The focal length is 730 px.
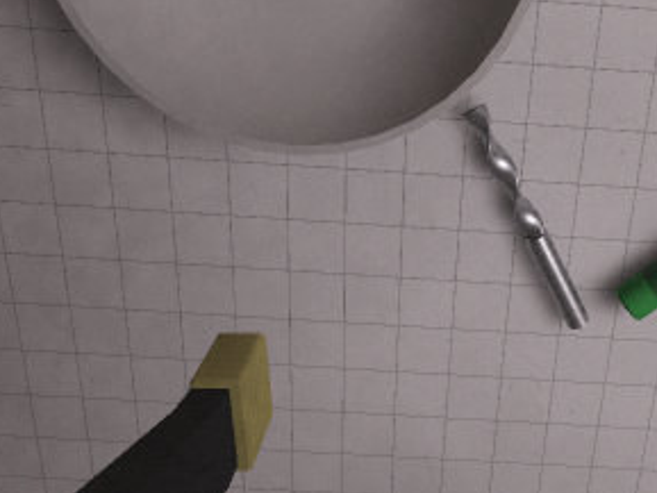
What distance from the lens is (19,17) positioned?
252mm

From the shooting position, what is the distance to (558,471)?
290 millimetres

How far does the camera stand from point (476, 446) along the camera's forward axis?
292 mm

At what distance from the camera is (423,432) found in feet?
0.961

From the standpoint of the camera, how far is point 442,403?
28.6 centimetres

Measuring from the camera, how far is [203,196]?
26.7 centimetres

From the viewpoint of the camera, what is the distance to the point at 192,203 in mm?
269

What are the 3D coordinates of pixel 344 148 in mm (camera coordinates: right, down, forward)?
(5, -29, 214)

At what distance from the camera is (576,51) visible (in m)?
0.222

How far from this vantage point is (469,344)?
27.3 cm
